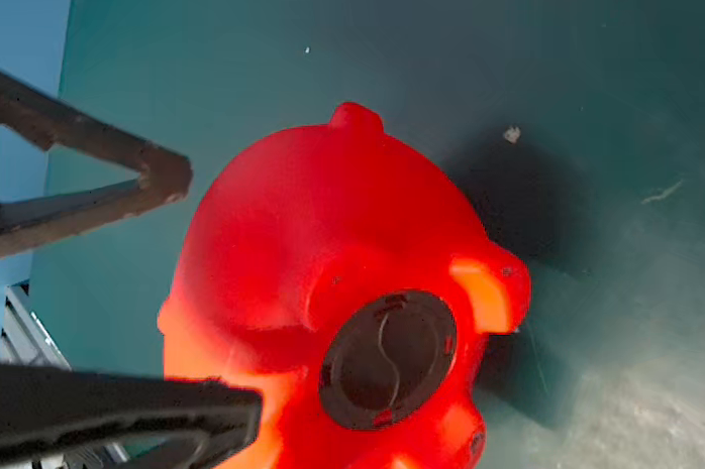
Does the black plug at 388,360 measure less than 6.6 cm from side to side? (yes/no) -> yes
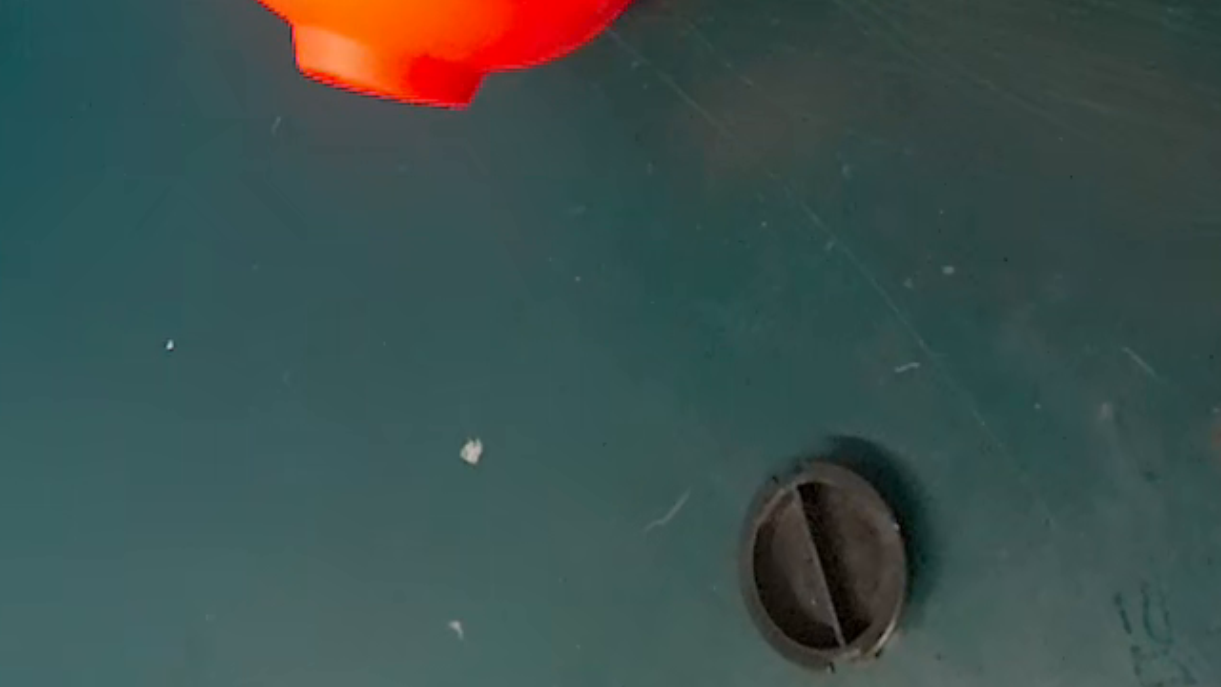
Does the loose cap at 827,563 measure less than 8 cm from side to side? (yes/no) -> yes
